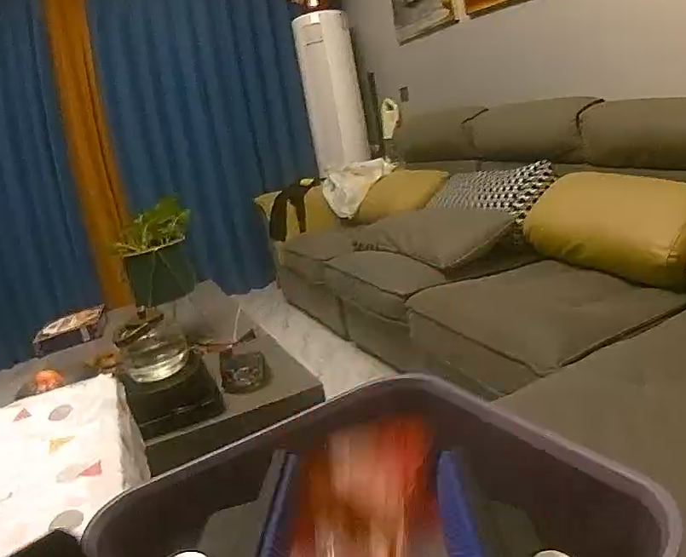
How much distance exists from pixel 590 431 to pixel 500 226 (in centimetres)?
108.0

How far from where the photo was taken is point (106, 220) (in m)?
2.982

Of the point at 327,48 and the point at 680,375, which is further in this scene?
the point at 327,48

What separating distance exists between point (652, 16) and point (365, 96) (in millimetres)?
2145

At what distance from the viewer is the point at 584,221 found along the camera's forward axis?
142.4 cm

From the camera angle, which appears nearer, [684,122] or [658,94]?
[684,122]

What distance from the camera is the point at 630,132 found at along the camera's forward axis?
4.878 ft

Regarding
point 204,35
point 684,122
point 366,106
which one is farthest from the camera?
point 366,106

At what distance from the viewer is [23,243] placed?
2770 millimetres

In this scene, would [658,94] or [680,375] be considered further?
[658,94]

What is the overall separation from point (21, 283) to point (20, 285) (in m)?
0.017

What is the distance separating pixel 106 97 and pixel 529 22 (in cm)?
239.2

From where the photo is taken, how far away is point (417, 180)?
2382 mm

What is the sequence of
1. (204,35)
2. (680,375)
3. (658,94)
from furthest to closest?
(204,35)
(658,94)
(680,375)

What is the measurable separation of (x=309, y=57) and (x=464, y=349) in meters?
2.500

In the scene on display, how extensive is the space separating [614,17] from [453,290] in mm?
1233

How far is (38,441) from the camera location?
0.456m

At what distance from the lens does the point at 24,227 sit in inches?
108.82

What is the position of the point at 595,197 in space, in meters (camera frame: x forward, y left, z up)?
(1.427, -0.741, 0.257)

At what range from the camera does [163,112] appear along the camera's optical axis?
3.032 m

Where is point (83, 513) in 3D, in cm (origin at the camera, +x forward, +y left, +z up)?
(33.4, 19.9, -17.1)

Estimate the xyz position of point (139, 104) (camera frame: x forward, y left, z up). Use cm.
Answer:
(296.1, 124.8, 109.5)

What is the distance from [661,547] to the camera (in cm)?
13.8
